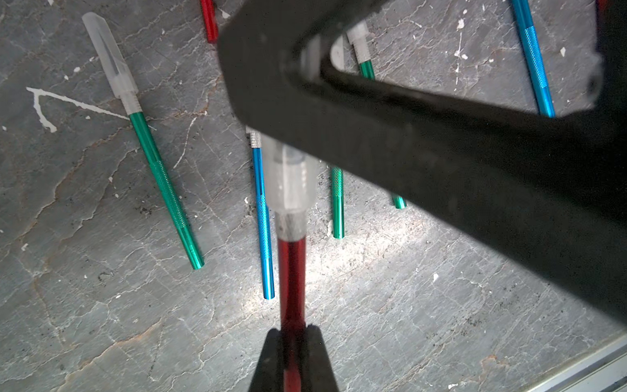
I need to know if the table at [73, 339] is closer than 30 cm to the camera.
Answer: Yes
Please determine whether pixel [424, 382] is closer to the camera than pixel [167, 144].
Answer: No
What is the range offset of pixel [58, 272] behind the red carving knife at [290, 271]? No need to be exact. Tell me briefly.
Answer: Looks like 8 cm.
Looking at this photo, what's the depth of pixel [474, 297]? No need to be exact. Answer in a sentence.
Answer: That's 23 cm.
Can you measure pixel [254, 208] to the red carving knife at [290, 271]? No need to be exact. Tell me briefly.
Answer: Roughly 11 cm in a straight line.
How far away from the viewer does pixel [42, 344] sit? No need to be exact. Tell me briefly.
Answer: Around 16 cm.
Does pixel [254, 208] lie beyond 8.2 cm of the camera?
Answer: Yes
